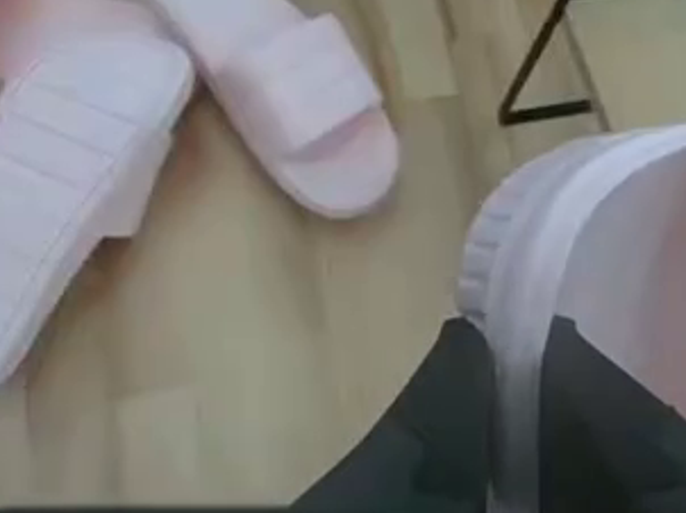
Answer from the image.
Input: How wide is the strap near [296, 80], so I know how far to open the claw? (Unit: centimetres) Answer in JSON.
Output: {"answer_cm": 9.0}
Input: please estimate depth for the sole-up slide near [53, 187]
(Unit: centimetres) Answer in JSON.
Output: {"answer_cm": 43.4}
